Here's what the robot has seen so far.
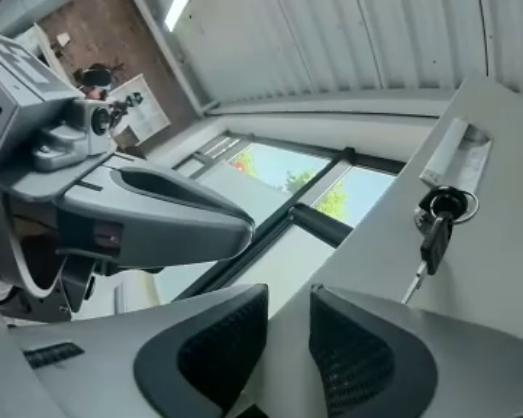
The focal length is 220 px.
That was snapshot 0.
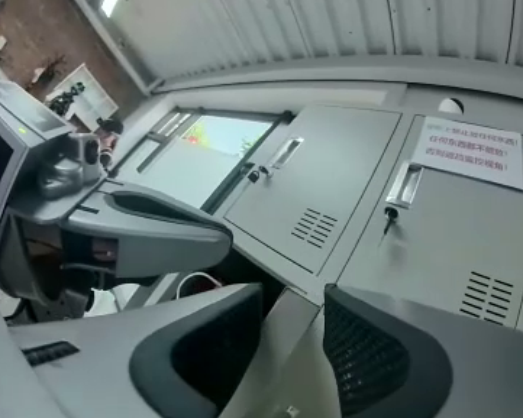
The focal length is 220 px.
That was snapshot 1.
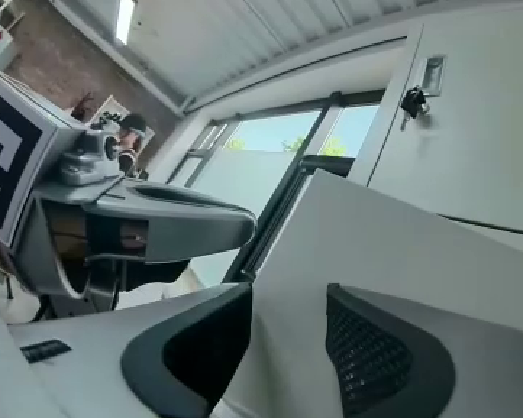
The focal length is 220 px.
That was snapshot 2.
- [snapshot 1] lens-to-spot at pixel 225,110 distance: 2.60 m
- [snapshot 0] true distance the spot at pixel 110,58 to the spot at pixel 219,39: 2.27 m
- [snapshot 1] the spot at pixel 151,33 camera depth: 2.54 m
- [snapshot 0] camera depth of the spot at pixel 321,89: 1.73 m
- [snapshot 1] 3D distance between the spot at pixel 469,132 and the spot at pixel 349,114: 0.28 m
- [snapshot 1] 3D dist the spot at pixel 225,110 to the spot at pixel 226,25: 1.05 m
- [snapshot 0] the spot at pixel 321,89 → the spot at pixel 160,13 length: 3.57 m
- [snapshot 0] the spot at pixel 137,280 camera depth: 1.82 m
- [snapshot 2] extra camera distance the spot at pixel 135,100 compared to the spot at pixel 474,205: 3.43 m
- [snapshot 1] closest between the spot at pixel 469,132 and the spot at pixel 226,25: the spot at pixel 469,132
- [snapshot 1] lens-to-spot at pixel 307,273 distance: 0.34 m
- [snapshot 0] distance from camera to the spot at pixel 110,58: 2.99 m
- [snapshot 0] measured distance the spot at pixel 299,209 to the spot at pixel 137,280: 1.54 m
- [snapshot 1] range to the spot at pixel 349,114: 0.49 m
